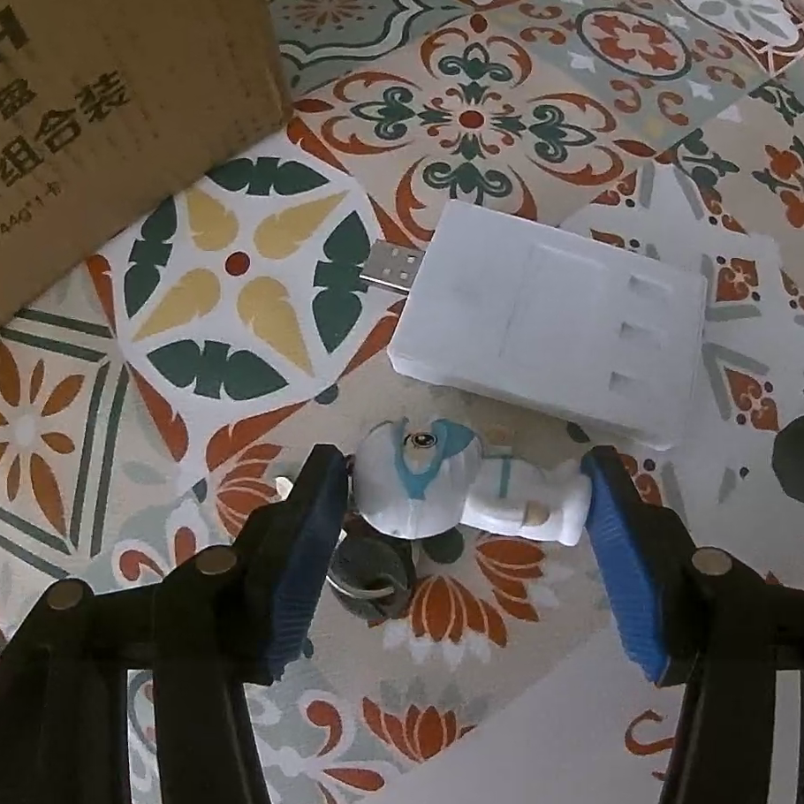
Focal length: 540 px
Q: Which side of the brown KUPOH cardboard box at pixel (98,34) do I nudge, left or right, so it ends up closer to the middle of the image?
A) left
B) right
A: A) left
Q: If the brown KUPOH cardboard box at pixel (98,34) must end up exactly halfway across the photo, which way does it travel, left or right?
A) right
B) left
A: A) right
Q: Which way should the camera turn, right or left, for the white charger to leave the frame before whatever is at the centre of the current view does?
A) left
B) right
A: A) left
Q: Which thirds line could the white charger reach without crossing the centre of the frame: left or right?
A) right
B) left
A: A) right
